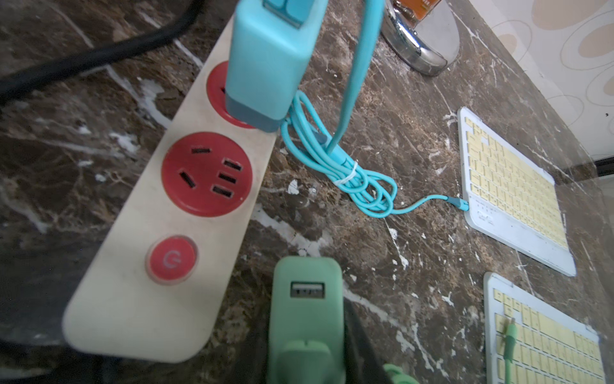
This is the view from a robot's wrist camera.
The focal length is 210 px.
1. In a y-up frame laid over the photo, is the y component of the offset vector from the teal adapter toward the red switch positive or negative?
Negative
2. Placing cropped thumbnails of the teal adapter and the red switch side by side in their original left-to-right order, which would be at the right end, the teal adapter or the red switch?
The teal adapter
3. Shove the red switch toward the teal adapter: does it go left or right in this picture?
Right
